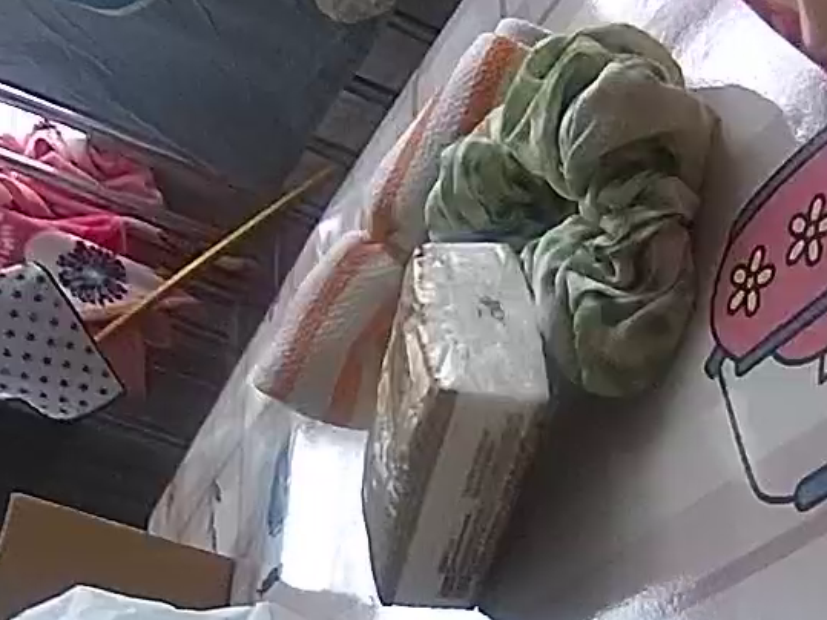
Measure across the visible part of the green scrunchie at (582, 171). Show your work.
Actual size ≈ 5.5 cm
Edge pixels: (529, 280), (704, 105)
Apparent size = √((704 - 529)² + (280 - 105)²) = 247 px
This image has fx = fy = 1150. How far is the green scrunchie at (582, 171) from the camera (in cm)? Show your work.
Distance from the camera = focal length × actual size / apparent size = 1150 × 5.5 / 247 = 25.6 cm
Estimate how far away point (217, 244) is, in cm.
188.9
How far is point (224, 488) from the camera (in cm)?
60.5
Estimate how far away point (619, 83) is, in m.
0.232
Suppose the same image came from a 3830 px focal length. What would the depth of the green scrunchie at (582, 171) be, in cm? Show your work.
Distance from the camera = focal length × actual size / apparent size = 3830 × 5.5 / 247 = 85.3 cm
